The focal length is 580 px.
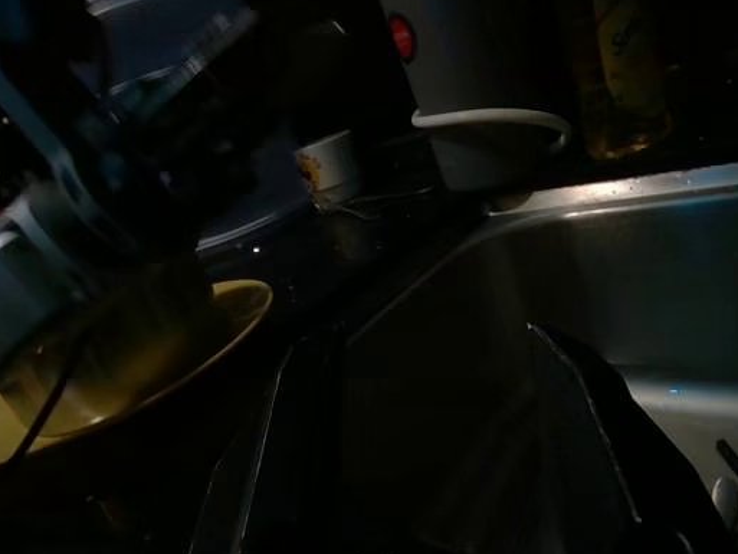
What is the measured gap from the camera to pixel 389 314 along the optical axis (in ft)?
1.482

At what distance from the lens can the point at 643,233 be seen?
46.0 cm

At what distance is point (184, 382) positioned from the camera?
1.118ft

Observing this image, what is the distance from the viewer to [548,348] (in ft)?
0.324

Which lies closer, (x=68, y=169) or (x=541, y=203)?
(x=68, y=169)

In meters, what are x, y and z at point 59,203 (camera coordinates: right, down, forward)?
(-0.128, -0.031, 0.246)

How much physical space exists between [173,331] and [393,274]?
0.592 ft

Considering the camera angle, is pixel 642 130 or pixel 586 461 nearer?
pixel 586 461

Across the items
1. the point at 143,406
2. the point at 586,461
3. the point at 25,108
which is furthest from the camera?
the point at 143,406

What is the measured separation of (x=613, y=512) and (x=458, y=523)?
422 mm

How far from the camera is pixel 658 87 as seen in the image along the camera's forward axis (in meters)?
0.477

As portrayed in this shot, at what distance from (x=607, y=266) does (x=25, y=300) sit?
0.420 m

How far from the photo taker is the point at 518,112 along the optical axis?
48.7 cm

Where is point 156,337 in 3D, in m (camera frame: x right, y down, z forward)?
(-0.129, 0.036, 0.362)

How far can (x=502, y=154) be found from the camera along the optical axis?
20.90 inches

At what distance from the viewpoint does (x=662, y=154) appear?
470 millimetres

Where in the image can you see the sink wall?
(704, 278)

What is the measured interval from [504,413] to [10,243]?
420 millimetres
